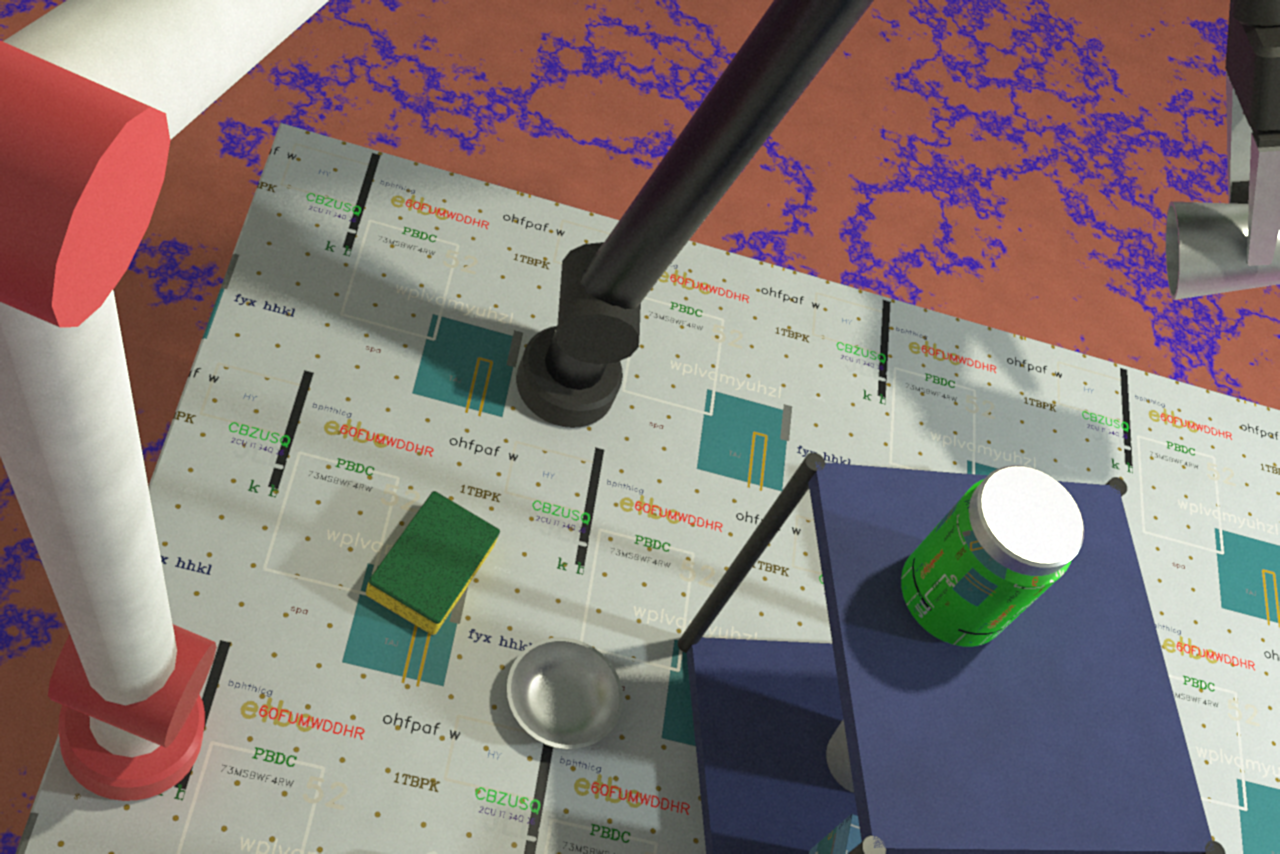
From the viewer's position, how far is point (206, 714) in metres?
1.15

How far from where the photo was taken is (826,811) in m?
1.22

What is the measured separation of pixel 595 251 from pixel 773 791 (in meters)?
0.44

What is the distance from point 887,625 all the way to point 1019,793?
0.413 feet

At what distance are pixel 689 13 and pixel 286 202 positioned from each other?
4.587 ft

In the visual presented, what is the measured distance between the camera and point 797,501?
107.5 centimetres

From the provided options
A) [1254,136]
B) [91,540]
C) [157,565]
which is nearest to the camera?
[91,540]

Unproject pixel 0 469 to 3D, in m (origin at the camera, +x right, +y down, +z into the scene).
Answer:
(-0.760, 0.050, 1.901)

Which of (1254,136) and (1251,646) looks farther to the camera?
(1251,646)

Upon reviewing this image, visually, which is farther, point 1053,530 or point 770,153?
point 770,153

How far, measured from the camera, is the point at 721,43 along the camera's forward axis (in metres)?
2.64

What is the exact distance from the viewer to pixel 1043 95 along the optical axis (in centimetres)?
279.0

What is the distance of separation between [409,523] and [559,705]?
0.18 metres

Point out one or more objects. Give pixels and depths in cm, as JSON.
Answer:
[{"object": "jar", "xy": [992, 555], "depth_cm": 91.8}, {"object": "sponge", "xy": [432, 562], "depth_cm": 122.8}]

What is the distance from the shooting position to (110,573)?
762 mm

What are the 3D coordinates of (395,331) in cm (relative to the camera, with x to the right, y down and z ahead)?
(-20.8, -8.1, 136.3)

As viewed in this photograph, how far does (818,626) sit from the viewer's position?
52.05 inches

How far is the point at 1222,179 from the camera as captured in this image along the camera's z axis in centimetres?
280.1
